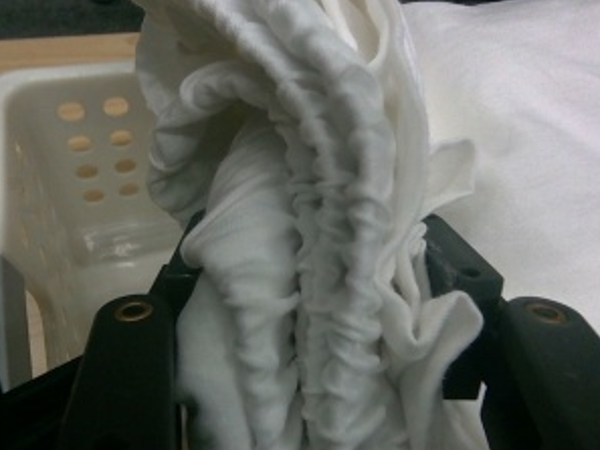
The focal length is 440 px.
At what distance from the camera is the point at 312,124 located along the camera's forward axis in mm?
69

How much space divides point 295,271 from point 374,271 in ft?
0.045

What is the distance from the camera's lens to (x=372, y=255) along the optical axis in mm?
67

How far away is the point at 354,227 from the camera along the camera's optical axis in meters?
0.068

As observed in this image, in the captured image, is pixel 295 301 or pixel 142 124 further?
pixel 142 124

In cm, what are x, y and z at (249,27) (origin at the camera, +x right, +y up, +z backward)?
(-0.8, 3.3, -7.1)

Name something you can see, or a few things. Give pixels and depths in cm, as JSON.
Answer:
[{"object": "white perforated basket", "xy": [35, 184], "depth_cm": 14.4}]

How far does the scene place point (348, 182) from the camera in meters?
0.069

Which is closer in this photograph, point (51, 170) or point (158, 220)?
point (51, 170)

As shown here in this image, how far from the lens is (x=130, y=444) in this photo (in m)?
0.046

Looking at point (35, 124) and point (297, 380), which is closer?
point (297, 380)

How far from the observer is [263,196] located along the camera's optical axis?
79mm

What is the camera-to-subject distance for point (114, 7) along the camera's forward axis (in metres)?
1.189

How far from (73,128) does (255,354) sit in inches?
4.83

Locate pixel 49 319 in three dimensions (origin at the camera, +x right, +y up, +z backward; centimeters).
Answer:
(-7.7, -2.9, -12.9)

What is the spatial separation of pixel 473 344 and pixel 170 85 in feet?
0.277

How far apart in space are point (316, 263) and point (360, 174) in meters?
0.016

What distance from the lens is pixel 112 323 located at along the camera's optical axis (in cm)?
6.6
